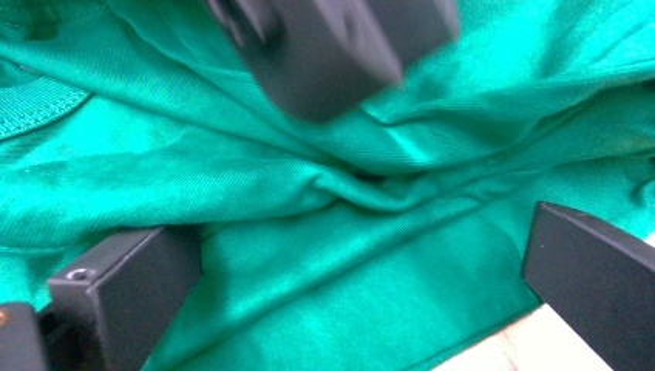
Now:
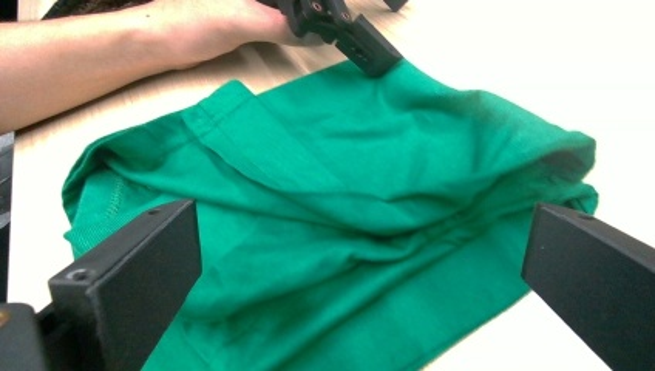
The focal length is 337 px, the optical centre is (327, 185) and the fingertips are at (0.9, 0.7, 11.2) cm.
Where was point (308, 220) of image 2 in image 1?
[258, 139]
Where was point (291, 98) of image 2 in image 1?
out of view
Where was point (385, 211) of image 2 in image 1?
[380, 135]
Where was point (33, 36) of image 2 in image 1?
out of view
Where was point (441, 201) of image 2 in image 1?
[473, 130]
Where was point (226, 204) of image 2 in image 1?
[135, 103]
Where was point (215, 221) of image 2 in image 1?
[117, 127]
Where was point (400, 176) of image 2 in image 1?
[410, 87]
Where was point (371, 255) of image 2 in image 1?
[349, 197]
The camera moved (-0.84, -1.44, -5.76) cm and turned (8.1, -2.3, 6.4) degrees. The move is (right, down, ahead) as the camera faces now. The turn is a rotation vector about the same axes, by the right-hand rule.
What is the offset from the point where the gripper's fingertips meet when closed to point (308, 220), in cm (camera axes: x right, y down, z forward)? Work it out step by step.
In image 1: (258, 139)
Lens distortion: small
Corrected for the turn = (258, 139) rotated by (-8.1, 2.3, -6.4) degrees = (270, 194)
Parallax in x = 270 - 308 = -38 px
Pixels from centre = 270 - 327 = -57 px
Depth = (focal length * move right - pixels from centre * move ahead) / parallax = (337 * (-0.84) - (-57) * (-5.76)) / (-38) = (-283.08 - 328.32) / (-38) = -611.4 / (-38) = 16.1 cm
Right of the camera = (x - centre x) * depth / focal length = (308 - 327) * 16.1 / 337 = -0.9 cm
Down from the camera = (y - centre y) * depth / focal length = (220 - 185) * 16.1 / 337 = 1.7 cm
Offset = (right, down, depth) - fingertips = (-0.9, 1.7, 16.1) - (0.9, 0.7, 11.2) = (-1.8, 1.0, 4.9) cm
Between the fingers? no
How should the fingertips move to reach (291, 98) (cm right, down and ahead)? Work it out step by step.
In image 1: out of view, so can't triangulate
Depth ~ 21.7 cm
Right of the camera = (x - centre x) * depth / focal length = (291 - 327) * 21.7 / 337 = -2.3 cm
Down from the camera = (y - centre y) * depth / focal length = (98 - 185) * 21.7 / 337 = -5.6 cm
Offset = (right, down, depth) - fingertips = (-2.3, -5.6, 21.7) - (0.9, 0.7, 11.2) = (-3.2, -6.3, 10.5) cm
Between the fingers? no
